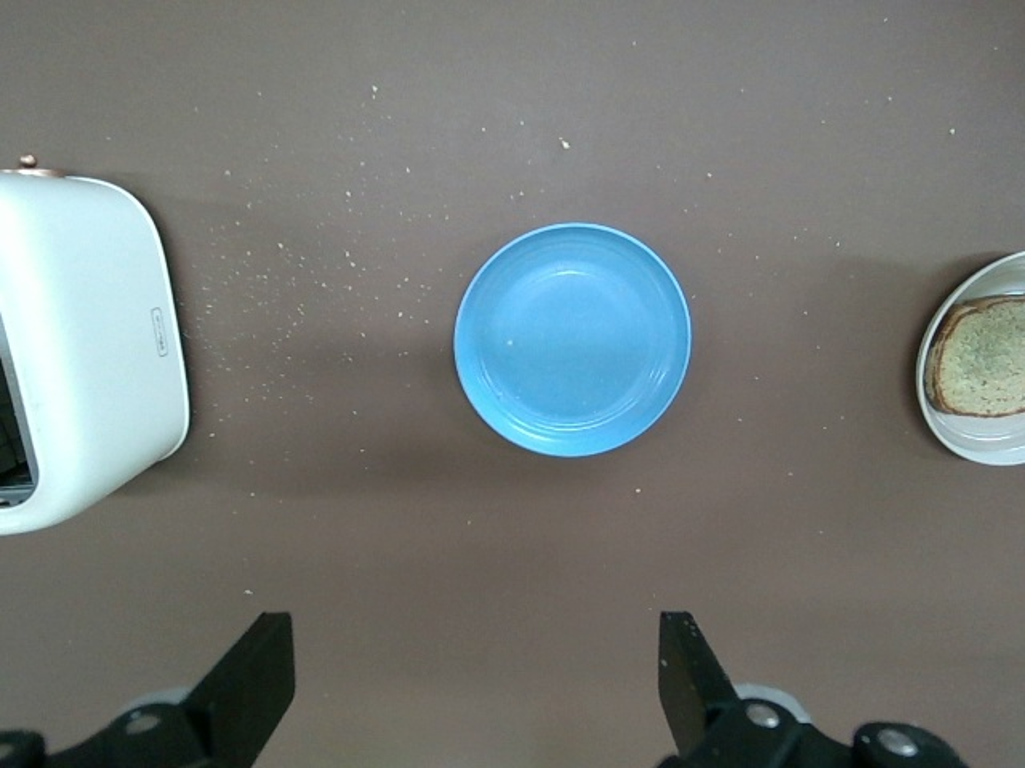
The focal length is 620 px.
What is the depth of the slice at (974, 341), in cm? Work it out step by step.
True size ≈ 10.5 cm
Opposite edges: (974, 301), (974, 415)
Size in the image = 415 - 301 = 114 px
Depth = focal length · true size / size in the image = 620 · 10.5 / 114 = 57.1 cm
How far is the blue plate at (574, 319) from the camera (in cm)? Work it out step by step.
True size ≈ 19.7 cm
Opposite edges: (455, 340), (691, 340)
Size in the image = 691 - 455 = 236 px
Depth = focal length · true size / size in the image = 620 · 19.7 / 236 = 51.8 cm
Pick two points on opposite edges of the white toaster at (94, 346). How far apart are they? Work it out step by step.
True size ≈ 23.4 cm
Opposite edges: (94, 180), (94, 503)
Size in the image = 503 - 180 = 323 px
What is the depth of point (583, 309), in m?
0.526
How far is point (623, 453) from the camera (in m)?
0.572
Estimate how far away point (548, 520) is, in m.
0.585
